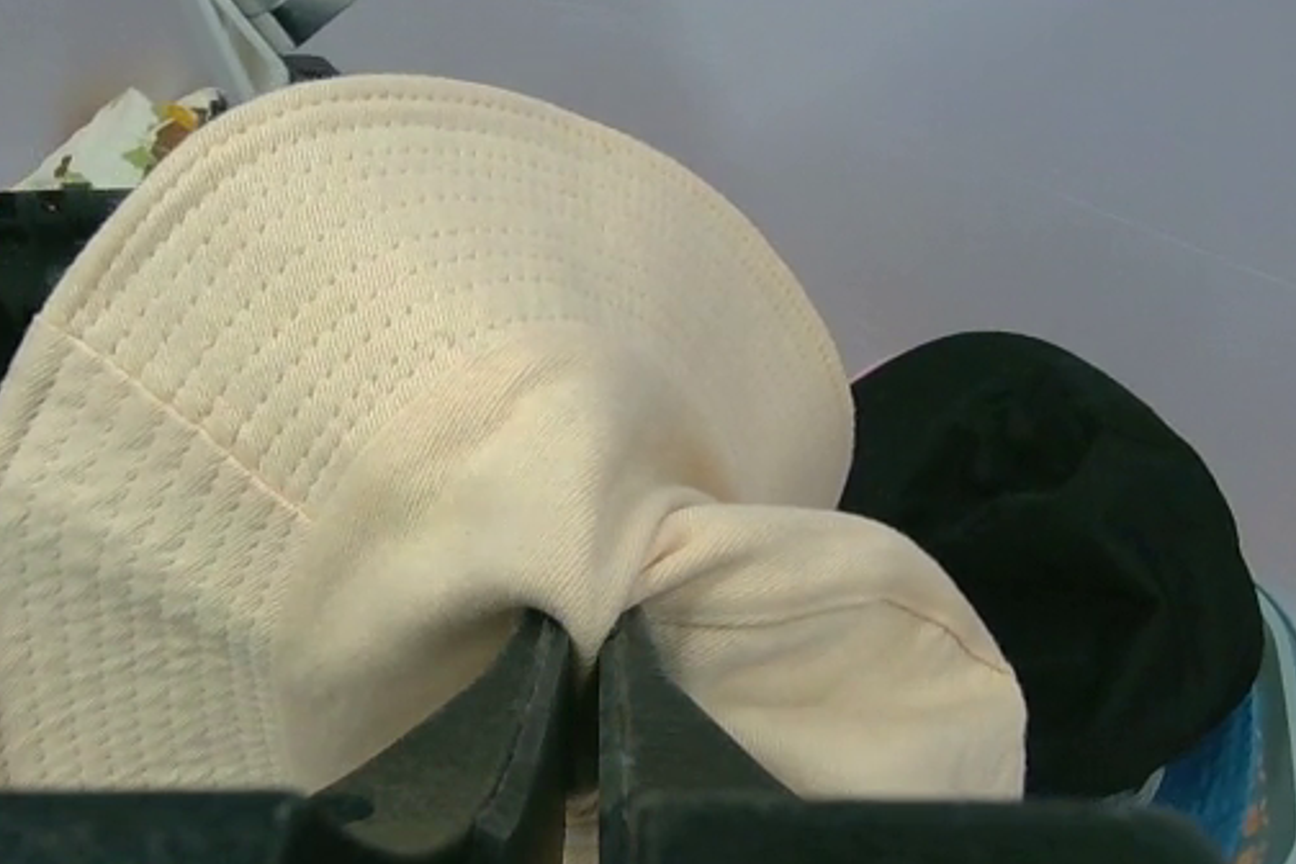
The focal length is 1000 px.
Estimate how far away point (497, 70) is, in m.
0.755
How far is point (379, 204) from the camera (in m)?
0.161
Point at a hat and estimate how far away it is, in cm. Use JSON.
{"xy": [420, 361], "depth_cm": 15.5}
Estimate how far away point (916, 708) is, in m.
0.158
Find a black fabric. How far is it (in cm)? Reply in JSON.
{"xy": [1078, 520], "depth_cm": 40.2}
